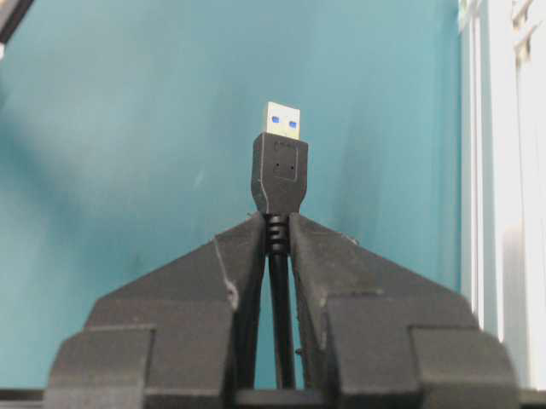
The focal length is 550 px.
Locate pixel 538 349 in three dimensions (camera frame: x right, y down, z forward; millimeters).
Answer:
(95, 49, 195)

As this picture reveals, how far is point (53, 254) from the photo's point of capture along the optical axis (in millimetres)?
207

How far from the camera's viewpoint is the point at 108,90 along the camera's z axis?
23.9cm

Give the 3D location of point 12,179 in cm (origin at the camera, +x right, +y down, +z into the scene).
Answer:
(-10.0, -1.3, 21.6)

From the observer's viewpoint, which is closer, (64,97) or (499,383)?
(499,383)

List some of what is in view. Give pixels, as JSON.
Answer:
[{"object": "wire", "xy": [279, 170]}]

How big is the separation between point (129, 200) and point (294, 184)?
0.083 meters

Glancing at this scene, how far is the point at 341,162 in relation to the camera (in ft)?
0.792

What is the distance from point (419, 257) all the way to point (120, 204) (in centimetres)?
12.2

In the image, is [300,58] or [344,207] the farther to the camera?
[300,58]

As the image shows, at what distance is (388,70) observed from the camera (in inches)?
10.49

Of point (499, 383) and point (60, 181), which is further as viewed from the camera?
point (60, 181)

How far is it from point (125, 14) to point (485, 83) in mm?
166

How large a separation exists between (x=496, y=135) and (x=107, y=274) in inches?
6.48

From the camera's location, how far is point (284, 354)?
0.511 feet

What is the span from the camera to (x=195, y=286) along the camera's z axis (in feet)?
0.279

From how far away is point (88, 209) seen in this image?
0.708 feet

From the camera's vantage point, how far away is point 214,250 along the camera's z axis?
112 mm
